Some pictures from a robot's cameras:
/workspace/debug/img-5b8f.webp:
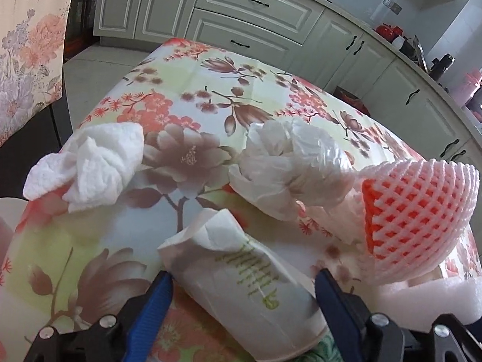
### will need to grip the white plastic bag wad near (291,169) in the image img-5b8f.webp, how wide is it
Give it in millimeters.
74 millimeters

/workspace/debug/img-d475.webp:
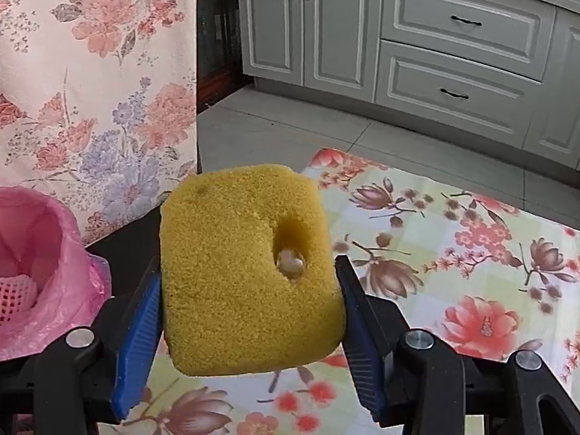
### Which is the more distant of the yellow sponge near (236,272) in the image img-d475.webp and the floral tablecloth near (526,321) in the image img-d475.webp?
the floral tablecloth

